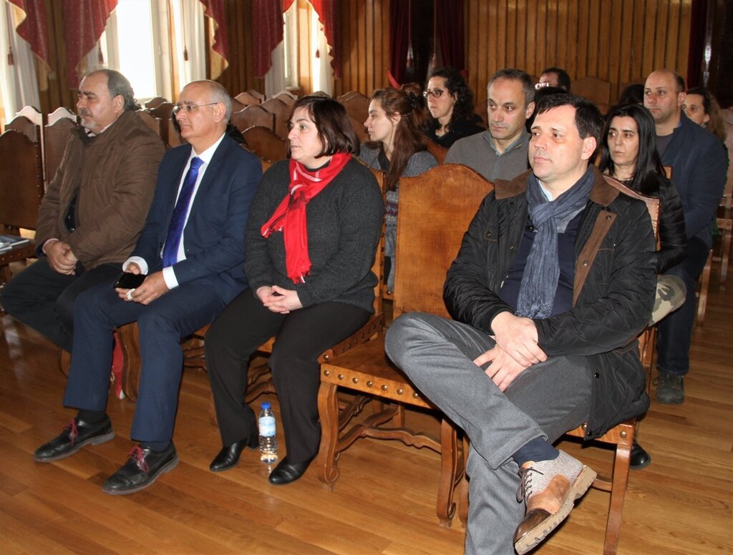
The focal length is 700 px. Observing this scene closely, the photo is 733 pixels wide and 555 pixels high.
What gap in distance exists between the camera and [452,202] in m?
2.43

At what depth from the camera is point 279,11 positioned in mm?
9711

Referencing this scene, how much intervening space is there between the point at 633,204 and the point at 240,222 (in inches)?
57.3

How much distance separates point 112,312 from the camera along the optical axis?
2672mm

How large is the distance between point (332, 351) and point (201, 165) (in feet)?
3.23

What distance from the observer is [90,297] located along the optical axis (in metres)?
2.70

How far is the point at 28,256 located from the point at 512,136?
98.3 inches

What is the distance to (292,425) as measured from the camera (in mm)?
2389

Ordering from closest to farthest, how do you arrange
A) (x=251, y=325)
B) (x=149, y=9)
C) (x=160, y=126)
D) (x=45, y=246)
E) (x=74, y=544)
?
(x=74, y=544) → (x=251, y=325) → (x=45, y=246) → (x=160, y=126) → (x=149, y=9)

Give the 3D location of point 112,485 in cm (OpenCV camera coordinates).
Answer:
(-86, 71, 238)

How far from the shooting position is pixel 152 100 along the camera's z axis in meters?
7.97

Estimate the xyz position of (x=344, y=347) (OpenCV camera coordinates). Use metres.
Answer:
(-0.08, 0.25, 2.48)

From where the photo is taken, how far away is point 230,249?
2719mm

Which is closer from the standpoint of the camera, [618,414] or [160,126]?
[618,414]

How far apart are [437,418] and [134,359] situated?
135cm

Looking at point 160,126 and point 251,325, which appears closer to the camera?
point 251,325

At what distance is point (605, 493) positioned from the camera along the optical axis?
233 cm

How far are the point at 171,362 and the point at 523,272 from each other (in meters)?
1.26

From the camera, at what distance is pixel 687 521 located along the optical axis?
7.06 ft

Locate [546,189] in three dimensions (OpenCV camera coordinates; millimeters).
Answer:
(545, -265, 2127)

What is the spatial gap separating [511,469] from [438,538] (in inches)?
18.5

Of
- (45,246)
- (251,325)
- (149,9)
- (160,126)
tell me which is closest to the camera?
(251,325)

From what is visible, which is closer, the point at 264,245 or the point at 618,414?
the point at 618,414
